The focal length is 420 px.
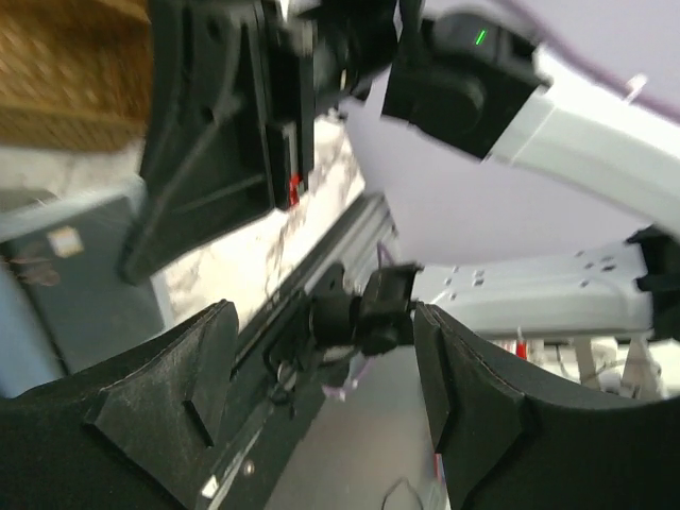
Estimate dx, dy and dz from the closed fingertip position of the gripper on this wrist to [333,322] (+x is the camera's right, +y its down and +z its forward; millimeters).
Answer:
(-5, 52, 323)

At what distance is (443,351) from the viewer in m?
0.109

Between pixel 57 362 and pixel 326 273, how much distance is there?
1.263 ft

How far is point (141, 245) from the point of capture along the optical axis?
0.594ft

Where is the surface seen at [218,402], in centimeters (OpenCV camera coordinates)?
(-3.9, 4.4, 12.8)

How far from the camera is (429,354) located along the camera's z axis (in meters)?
0.126

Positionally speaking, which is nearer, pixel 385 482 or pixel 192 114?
pixel 192 114

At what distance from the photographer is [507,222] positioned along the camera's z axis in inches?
26.58

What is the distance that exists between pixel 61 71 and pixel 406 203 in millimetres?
538

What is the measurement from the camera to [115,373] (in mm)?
84

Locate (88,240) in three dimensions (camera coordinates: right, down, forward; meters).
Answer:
(-0.103, -0.008, 0.167)

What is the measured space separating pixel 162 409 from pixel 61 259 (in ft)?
0.351

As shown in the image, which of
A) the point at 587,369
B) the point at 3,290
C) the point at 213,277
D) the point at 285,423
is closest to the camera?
the point at 3,290

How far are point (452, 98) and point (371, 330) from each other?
0.264m

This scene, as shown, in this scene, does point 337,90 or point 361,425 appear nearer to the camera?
point 337,90

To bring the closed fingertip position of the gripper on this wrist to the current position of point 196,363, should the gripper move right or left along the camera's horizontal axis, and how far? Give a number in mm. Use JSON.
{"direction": "left", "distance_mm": 32}

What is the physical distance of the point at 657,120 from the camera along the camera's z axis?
0.791ft

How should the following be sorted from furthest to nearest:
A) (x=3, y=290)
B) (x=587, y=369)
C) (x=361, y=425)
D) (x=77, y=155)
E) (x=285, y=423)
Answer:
1. (x=587, y=369)
2. (x=361, y=425)
3. (x=285, y=423)
4. (x=77, y=155)
5. (x=3, y=290)

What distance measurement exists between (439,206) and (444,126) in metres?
0.485

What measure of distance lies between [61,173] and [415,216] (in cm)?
55.5

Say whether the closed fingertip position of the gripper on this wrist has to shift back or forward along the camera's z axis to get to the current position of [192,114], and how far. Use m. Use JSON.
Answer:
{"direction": "forward", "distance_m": 0.026}

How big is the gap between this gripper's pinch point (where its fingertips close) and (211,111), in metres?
0.096

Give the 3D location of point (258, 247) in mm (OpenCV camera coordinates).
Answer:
(-92, -14, 450)

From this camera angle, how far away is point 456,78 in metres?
0.217

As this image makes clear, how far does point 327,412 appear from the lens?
517 mm

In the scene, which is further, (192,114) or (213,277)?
(213,277)

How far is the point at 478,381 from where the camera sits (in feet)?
0.267
